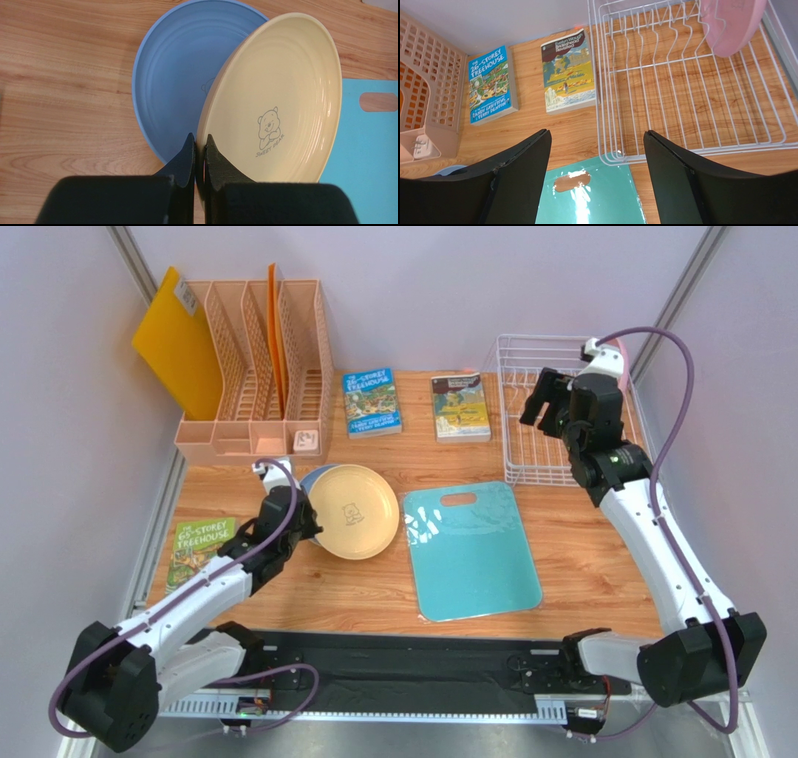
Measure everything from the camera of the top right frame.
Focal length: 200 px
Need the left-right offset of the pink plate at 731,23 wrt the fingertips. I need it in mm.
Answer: 240 mm to the right.
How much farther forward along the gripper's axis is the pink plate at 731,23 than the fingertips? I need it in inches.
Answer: About 10.4 in.
